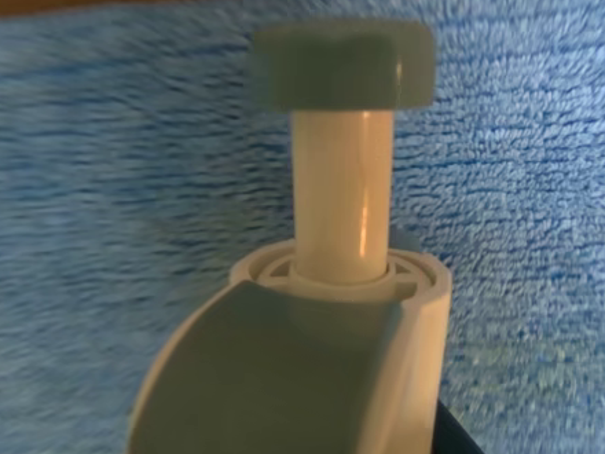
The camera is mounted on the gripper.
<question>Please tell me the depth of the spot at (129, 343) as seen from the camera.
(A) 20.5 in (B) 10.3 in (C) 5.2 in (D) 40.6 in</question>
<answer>(C) 5.2 in</answer>
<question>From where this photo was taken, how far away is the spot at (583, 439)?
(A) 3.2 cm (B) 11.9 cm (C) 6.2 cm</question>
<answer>(B) 11.9 cm</answer>
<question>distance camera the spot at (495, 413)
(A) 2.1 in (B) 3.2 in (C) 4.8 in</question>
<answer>(C) 4.8 in</answer>
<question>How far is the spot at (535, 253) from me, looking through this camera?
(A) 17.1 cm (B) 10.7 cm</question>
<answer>(B) 10.7 cm</answer>
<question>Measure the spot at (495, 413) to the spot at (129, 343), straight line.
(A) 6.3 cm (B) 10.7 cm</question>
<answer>(B) 10.7 cm</answer>
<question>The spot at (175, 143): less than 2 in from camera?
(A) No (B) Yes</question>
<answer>(A) No</answer>
